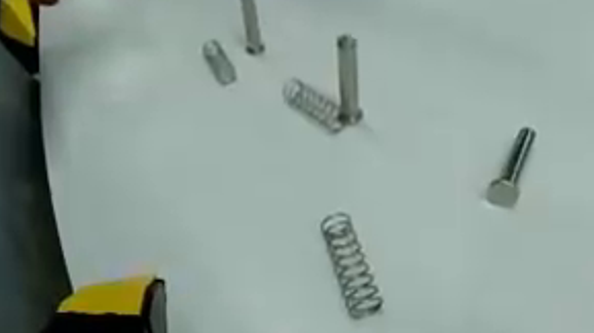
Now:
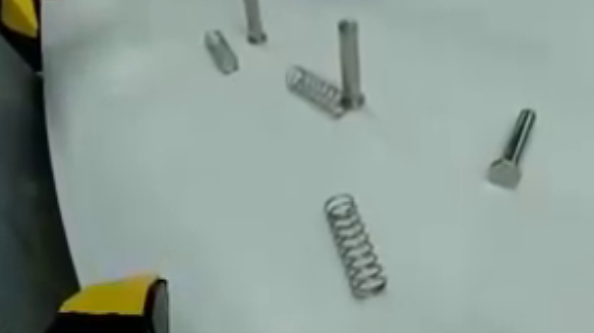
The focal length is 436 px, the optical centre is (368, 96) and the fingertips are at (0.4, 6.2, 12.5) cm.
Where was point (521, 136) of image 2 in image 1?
[520, 155]
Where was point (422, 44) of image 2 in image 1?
[421, 57]
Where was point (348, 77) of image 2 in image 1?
[346, 93]
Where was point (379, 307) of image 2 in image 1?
[375, 326]
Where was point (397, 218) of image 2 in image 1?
[396, 237]
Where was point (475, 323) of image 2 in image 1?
out of view
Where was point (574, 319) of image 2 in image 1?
[571, 332]
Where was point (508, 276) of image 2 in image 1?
[505, 294]
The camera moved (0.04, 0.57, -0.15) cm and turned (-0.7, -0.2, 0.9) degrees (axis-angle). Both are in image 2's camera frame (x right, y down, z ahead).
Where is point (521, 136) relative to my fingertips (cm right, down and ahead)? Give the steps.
Match in image 1: (520, 155)
Lens distortion: small
Without the rotation = (520, 155) rotated by (0.7, 0.2, -0.9) degrees = (522, 147)
Shift in y = 147 - 136 = 11 px
Pixels from centre = 147 - 96 = 51 px
Depth = (focal length * move down - pixels from centre * move ahead) / shift = (436 * 0.57 - 51 * (-0.15)) / 11 = (248.52 - (-7.65)) / 11 = 256.17 / 11 = 23.3 cm
Right of the camera: about 8.6 cm
Down from the camera: about 2.2 cm
Offset = (right, down, depth) - fingertips = (8.6, 2.2, 23.3) - (0.4, 6.2, 12.5) = (8.2, -4.0, 10.8) cm
Would the fingertips close on that exact spot? no
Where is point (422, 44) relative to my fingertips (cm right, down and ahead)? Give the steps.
Match in image 1: (421, 57)
Lens distortion: small
Without the rotation = (421, 57) rotated by (0.7, 0.2, -0.9) degrees = (422, 51)
Shift in y = 51 - 44 = 7 px, too small to triangulate
Depth: about 34.6 cm
Right of the camera = (x - centre x) * depth / focal length = (422 - 368) * 34.6 / 436 = 4.3 cm
Down from the camera = (y - centre y) * depth / focal length = (44 - 96) * 34.6 / 436 = -4.1 cm
Offset = (right, down, depth) - fingertips = (4.3, -4.1, 34.6) - (0.4, 6.2, 12.5) = (3.9, -10.3, 22.1) cm
Would the fingertips close on that exact spot? no
